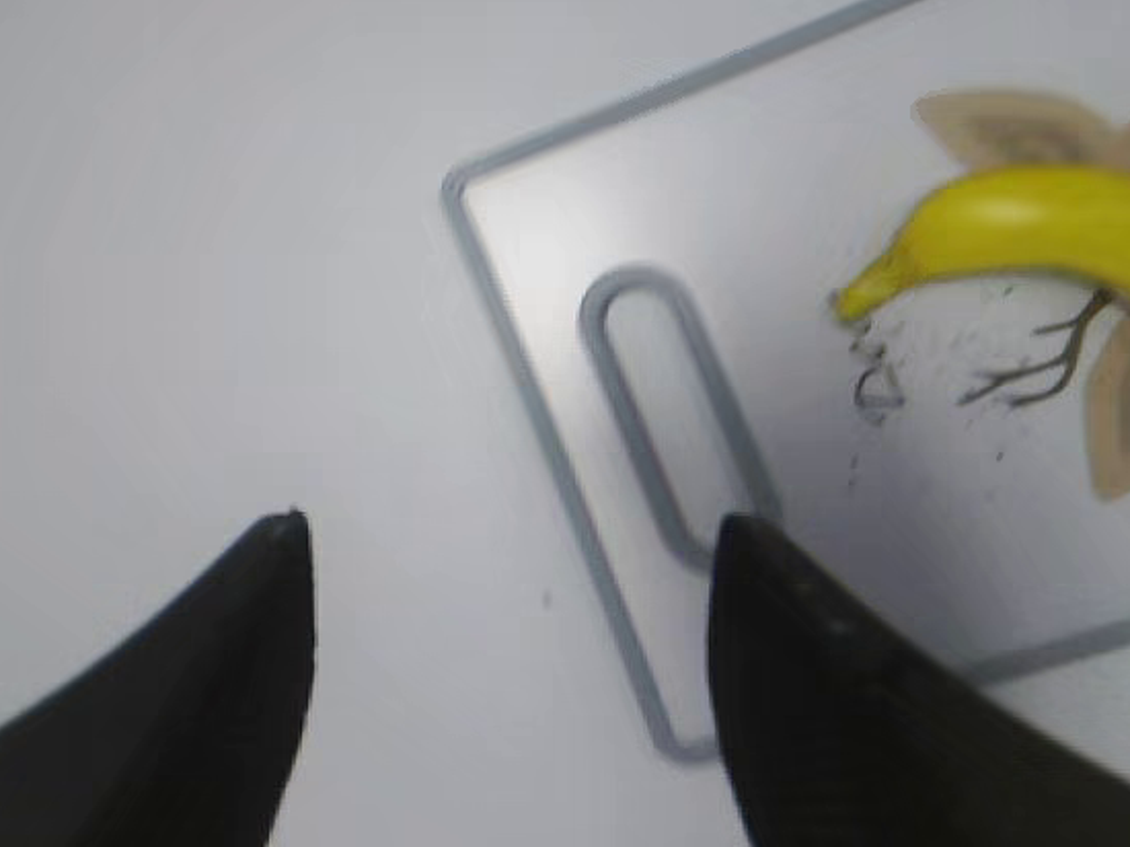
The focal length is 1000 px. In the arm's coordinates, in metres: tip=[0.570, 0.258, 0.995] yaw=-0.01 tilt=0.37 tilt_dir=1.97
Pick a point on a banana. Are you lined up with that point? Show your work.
Banana: at (1024, 218)
Spot straight below the gripper: (602, 407)
Error right in the image ≈ 0.120 m
Error up in the image ≈ 0.061 m
Image right, in the arm's axes = (cos(yaw), sin(yaw)) = (cos(-0.01), sin(-0.01)) = (1.000, -0.010)
Image up, in the arm's axes = (-sin(yaw), cos(yaw)) = (0.010, 1.000)
Move = error right · image right + error up · image up = 0.120 · (1.000, -0.010) + 0.061 · (0.010, 1.000) = (0.121, 0.060) m
New position = tip + move = (0.570, 0.258) + (0.121, 0.060) = (0.691, 0.318) m
Length of the move = √(0.121² + 0.060²) = 0.135 m
Lined up (within 0.02 m)? 0.135 ≥ 0.02, so no
